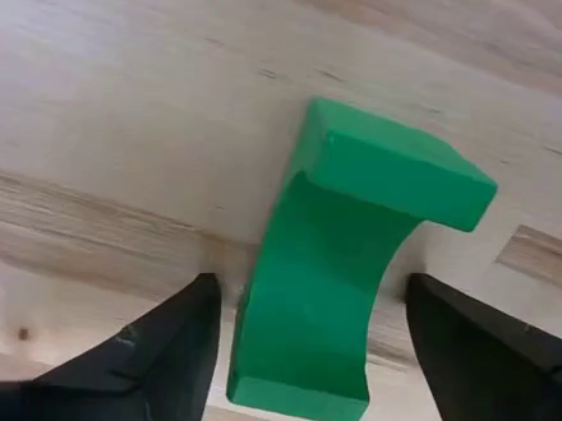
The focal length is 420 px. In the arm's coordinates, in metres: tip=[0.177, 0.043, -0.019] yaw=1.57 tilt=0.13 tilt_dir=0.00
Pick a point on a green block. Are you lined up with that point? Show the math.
Green block: at (323, 291)
Going straight down, the gripper lands at: (324, 294)
Gap right in the picture: about -0.002 m
Gap up in the picture: about 0.015 m
Picture right, in the arm's axes = (cos(yaw), sin(yaw)) = (cos(1.57), sin(1.57)) = (0.001, 1.000)
Picture up, in the arm's axes = (-sin(yaw), cos(yaw)) = (-1.000, 0.001)
Move = gap right * picture right + gap up * picture up = -0.002 * (0.001, 1.000) + 0.015 * (-1.000, 0.001) = (-0.015, -0.002) m
Target = tip + move = (0.177, 0.043) + (-0.015, -0.002) = (0.162, 0.041) m
Length of the move = sqrt((-0.015)^2 + (-0.002)^2) = 0.015 m
Lined up (within 0.02 m)? 0.015 < 0.02, so yes
